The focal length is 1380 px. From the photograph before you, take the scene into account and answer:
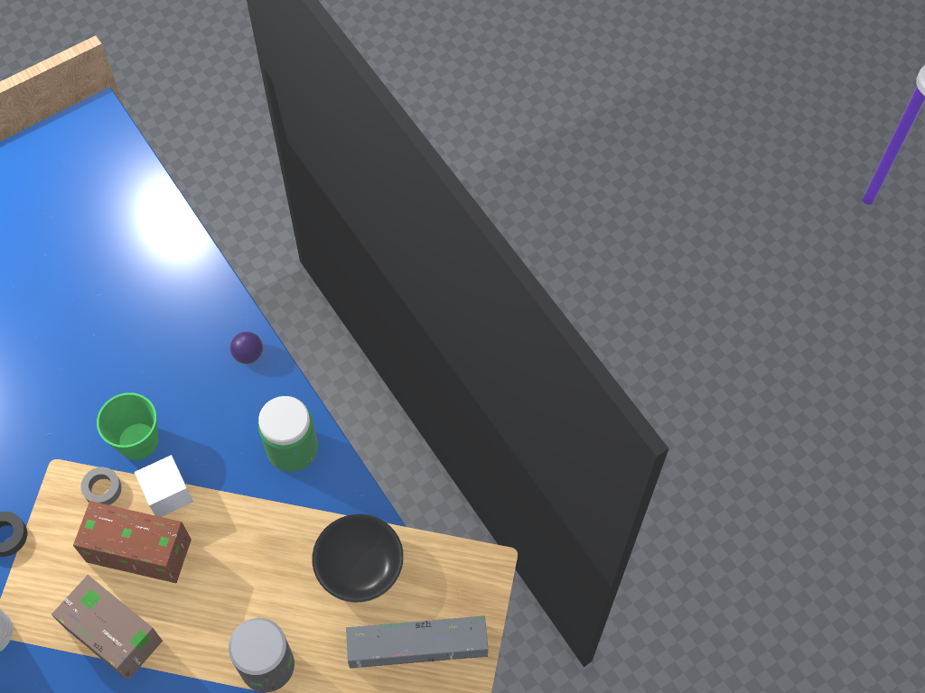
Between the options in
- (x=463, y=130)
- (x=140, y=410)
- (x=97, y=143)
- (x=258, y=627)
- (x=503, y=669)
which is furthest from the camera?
(x=463, y=130)

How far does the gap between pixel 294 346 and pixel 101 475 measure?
3.628 feet

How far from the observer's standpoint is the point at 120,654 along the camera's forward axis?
1.80 m

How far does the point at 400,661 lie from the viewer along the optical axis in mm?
1855

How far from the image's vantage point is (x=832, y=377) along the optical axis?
3.02 meters

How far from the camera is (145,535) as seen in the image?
1.87m

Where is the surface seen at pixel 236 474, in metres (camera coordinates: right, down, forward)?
(-0.326, 0.184, 1.989)

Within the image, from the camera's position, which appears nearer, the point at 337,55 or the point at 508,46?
the point at 337,55

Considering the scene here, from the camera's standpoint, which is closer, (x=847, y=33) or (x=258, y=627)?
(x=258, y=627)

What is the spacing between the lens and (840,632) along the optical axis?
277.0 centimetres

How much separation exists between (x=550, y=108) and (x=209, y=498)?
168.4 centimetres

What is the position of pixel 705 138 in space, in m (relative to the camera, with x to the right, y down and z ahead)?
(0.581, -0.499, 3.304)

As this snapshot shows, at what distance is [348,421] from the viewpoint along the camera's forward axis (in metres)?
2.97

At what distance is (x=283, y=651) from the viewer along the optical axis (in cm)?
176.6

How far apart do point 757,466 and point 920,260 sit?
2.155ft

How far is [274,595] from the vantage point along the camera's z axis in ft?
6.26

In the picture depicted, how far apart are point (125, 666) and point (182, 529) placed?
19.6 cm
